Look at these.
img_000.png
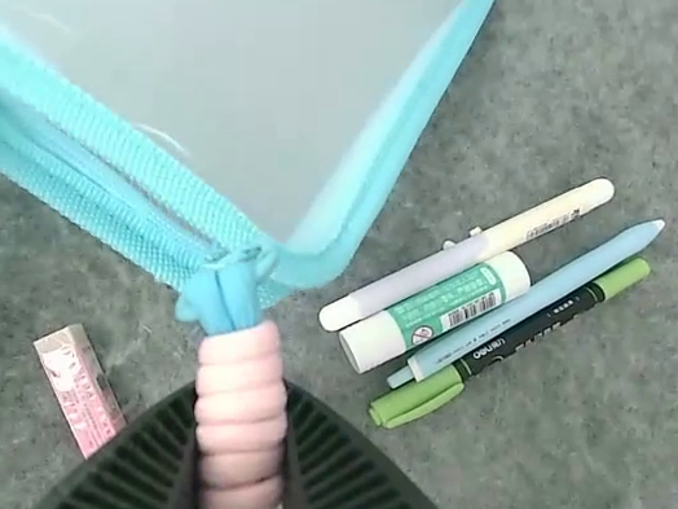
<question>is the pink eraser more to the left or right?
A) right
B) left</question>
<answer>B)</answer>
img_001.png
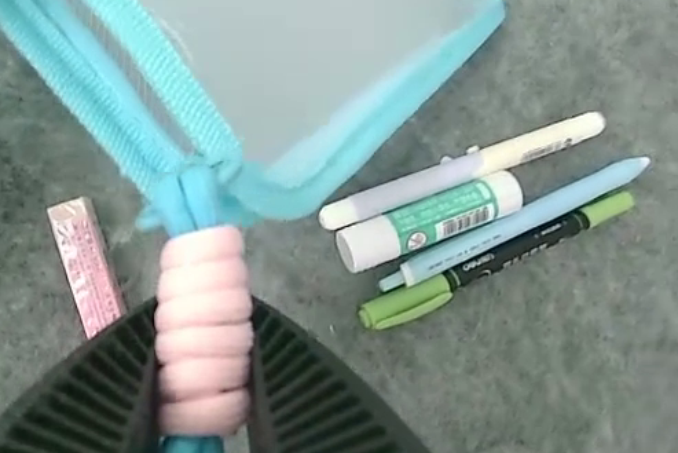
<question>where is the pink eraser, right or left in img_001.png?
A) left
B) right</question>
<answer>A)</answer>
